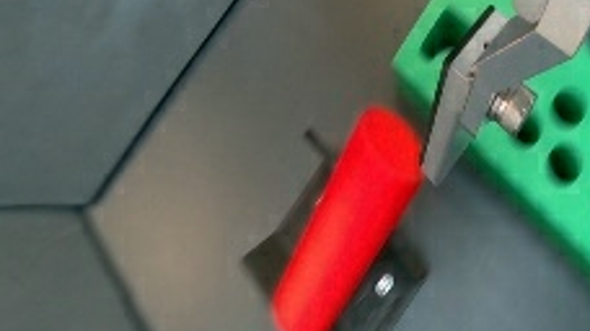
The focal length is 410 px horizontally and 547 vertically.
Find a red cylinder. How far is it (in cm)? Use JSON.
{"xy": [379, 174], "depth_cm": 23.8}
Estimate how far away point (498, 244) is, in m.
0.334
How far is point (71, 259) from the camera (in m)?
0.410
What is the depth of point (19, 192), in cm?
41.5
